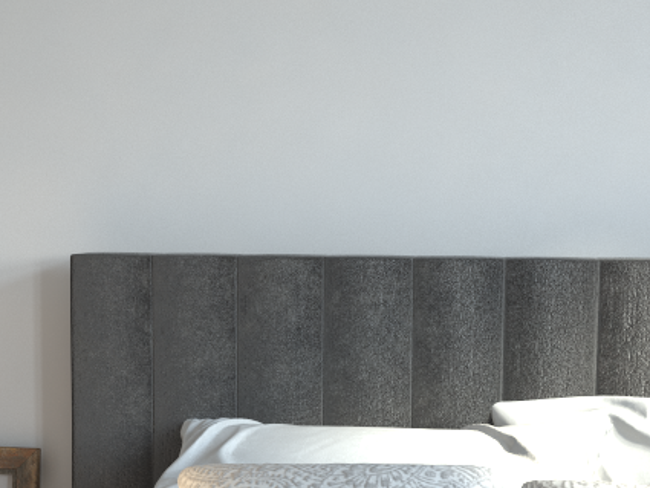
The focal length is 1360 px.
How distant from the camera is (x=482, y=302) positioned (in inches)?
100

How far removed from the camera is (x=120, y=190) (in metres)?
2.79

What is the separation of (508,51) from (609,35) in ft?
0.62

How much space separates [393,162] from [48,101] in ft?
2.38

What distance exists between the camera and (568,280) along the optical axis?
8.30ft

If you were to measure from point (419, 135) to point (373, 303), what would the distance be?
369mm

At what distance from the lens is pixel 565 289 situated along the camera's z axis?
2529 millimetres

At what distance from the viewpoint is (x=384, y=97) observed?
8.94ft

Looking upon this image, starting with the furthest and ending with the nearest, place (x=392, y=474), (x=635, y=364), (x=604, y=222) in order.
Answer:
(x=604, y=222), (x=635, y=364), (x=392, y=474)

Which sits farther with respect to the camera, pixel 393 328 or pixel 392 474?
pixel 393 328

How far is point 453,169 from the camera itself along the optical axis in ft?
8.90

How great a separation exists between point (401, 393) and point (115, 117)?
823 millimetres

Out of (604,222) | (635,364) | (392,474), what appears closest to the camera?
(392,474)

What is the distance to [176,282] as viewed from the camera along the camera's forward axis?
2.62 metres

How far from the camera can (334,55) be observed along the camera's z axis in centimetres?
273

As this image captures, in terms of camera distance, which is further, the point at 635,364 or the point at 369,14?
the point at 369,14

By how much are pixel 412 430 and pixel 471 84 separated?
2.35ft

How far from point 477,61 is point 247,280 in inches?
24.5

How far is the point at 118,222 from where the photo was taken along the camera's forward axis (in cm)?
280

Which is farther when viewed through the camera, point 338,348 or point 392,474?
point 338,348

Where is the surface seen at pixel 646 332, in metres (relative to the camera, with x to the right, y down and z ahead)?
(0.58, 0.16, 2.51)

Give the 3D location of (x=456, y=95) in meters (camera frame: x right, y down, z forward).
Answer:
(0.25, -0.29, 2.71)

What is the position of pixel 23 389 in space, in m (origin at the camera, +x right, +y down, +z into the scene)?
(-0.64, 0.31, 2.83)
